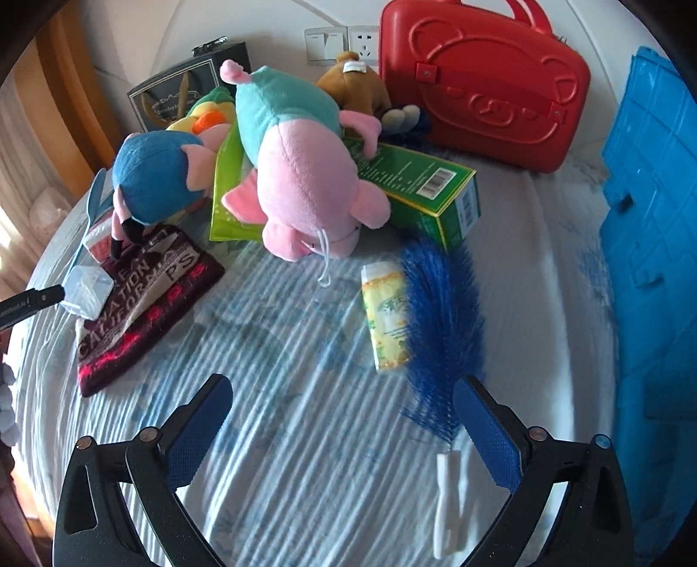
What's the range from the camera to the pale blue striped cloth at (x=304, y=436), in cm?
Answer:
17.1 centimeters or so.
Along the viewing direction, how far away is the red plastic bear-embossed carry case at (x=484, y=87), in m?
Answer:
It's about 0.216 meters away.
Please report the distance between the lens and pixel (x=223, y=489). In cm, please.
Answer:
14.9 centimeters from the camera.
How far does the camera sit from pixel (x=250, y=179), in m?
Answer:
I'd estimate 0.198 meters.
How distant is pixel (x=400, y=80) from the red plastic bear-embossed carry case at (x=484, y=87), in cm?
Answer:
Best guess: 10.4 centimeters.
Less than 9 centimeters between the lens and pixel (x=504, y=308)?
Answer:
No.
